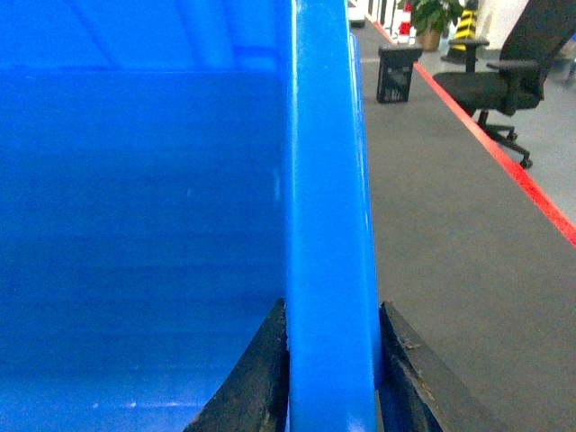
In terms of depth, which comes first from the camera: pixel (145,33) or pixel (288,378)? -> pixel (288,378)
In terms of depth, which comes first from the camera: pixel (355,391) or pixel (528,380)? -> pixel (355,391)
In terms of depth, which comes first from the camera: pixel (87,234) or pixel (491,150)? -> pixel (87,234)
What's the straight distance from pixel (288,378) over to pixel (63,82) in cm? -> 28.0 centimeters
